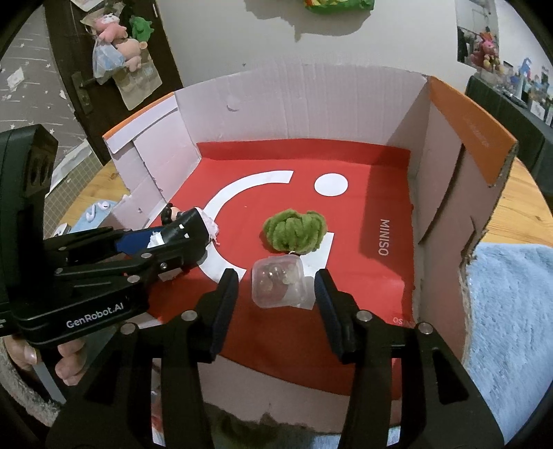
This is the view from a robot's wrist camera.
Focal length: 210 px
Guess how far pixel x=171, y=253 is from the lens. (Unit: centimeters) 12.7 cm
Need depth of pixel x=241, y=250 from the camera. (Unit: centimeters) 16.8 cm
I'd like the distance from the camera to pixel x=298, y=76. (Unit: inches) 6.4 in
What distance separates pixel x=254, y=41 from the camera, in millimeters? 893 mm
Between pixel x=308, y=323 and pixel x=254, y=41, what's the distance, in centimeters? 133.4 cm
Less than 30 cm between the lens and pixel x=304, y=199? yes
